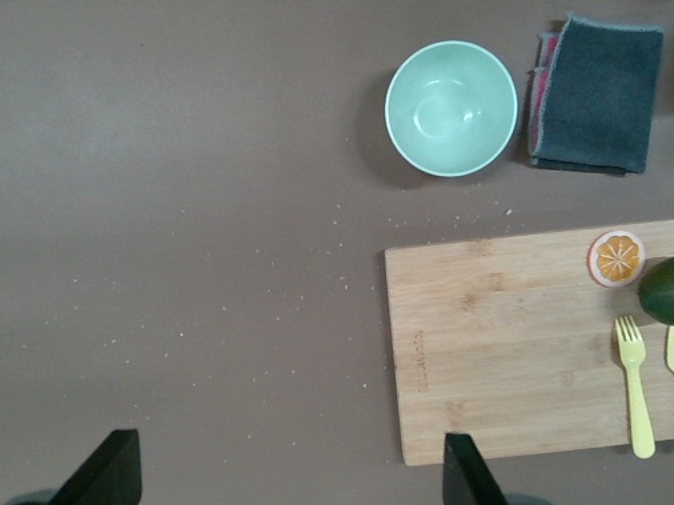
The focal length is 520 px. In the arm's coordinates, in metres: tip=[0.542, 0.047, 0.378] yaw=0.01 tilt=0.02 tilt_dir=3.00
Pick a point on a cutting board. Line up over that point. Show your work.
Cutting board: pixel (506, 348)
Where the gripper would land: (325, 274)
Error right in the image ≈ 0.187 m
Error up in the image ≈ -0.079 m
Image right, in the arm's axes = (cos(yaw), sin(yaw)) = (cos(0.01), sin(0.01)) = (1.000, 0.010)
Image up, in the arm's axes = (-sin(yaw), cos(yaw)) = (-0.010, 1.000)
Move = error right · image right + error up · image up = 0.187 · (1.000, 0.010) + (-0.079) · (-0.010, 1.000) = (0.188, -0.077) m
New position = tip + move = (0.542, 0.047) + (0.188, -0.077) = (0.730, -0.030) m
Length of the move = √(0.188² + (-0.077)²) = 0.203 m
Lined up already (within 0.02 m)? 0.203 ≥ 0.02, so no
